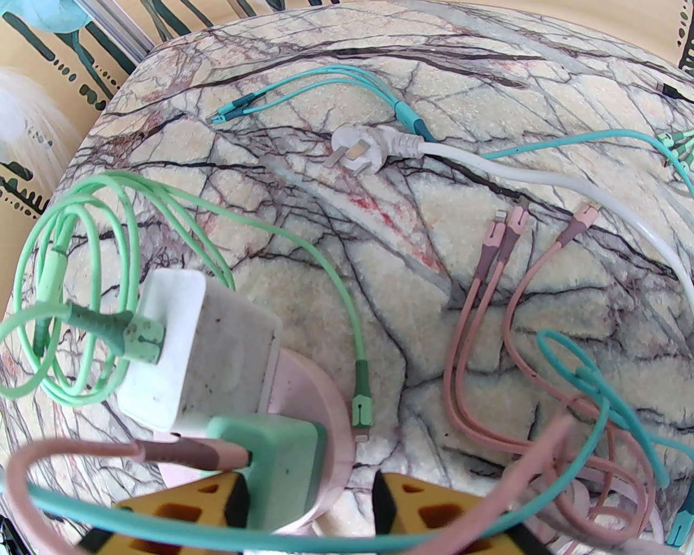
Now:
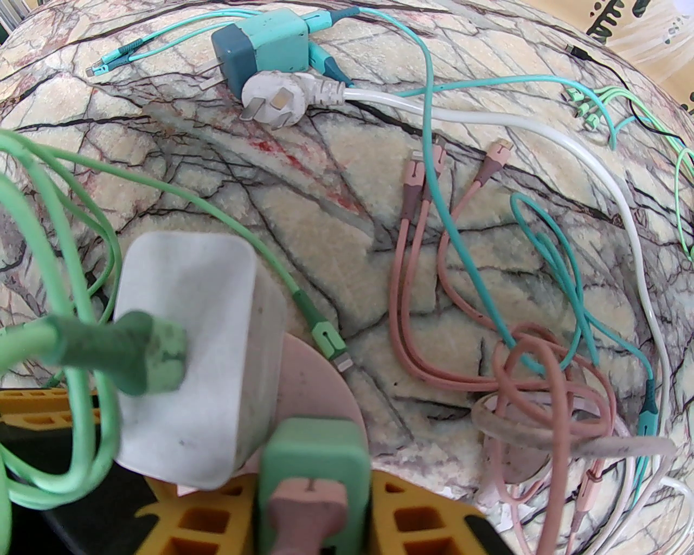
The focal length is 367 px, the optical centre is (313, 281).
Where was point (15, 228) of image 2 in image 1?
[141, 251]
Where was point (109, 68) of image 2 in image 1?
[226, 119]
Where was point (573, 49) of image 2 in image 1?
[664, 87]
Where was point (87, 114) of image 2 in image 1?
[210, 158]
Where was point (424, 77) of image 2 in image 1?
[515, 133]
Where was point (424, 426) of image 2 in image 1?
[465, 479]
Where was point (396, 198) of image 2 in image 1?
[475, 259]
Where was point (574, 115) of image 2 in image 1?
[664, 164]
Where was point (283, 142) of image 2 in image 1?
[379, 200]
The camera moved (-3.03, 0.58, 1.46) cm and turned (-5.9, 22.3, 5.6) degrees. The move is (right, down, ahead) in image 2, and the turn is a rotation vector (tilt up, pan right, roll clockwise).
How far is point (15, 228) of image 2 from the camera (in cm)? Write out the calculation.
Match in image 1: (141, 251)
Lens distortion: too large to triangulate
Depth ≈ 17.1 cm
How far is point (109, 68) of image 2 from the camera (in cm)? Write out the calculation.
Match in image 1: (226, 119)
Lens distortion: too large to triangulate
Depth ≈ 19.3 cm
